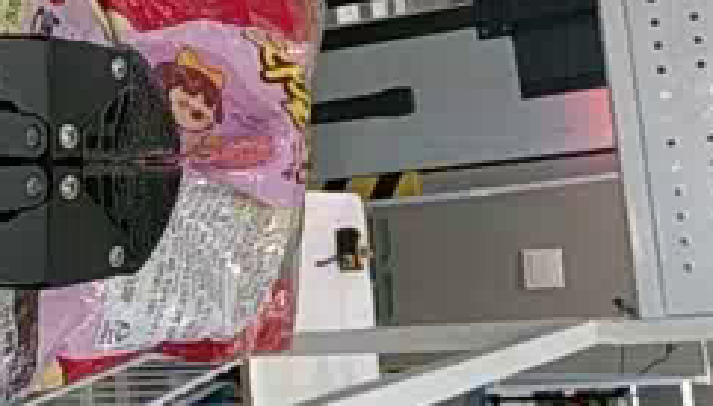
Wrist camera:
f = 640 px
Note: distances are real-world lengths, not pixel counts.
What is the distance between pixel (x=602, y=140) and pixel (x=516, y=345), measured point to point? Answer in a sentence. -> Pixel (x=516, y=345) lies at a distance from pixel (x=602, y=140) of about 1.32 m.
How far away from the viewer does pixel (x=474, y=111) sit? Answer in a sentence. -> The z-distance from the camera to pixel (x=474, y=111) is 1.64 m.
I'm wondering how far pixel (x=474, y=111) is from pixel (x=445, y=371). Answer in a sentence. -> The 3D distance between pixel (x=445, y=371) and pixel (x=474, y=111) comes to 1.38 m.
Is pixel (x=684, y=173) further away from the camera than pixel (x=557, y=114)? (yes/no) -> no
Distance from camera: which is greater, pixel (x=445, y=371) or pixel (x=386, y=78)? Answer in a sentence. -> In terms of distance to the camera, between pixel (x=445, y=371) and pixel (x=386, y=78) the larger belongs to pixel (x=386, y=78).
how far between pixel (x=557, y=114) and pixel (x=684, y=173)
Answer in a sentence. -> A string stretched from pixel (x=557, y=114) to pixel (x=684, y=173) would measure 1.23 m.
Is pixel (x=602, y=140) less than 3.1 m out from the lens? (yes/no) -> yes
